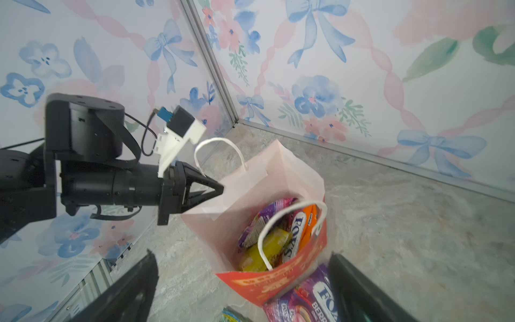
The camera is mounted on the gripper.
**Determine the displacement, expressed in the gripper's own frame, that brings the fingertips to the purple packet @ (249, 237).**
right 1.5 centimetres, down 20.5 centimetres, forward 19.9 centimetres

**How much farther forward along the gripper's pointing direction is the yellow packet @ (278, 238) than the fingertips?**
around 17.9 centimetres

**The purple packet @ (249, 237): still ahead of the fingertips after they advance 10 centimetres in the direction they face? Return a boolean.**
true

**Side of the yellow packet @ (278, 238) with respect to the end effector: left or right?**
right

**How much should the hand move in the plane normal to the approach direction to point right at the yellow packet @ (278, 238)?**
right 6.7 centimetres, down 18.7 centimetres

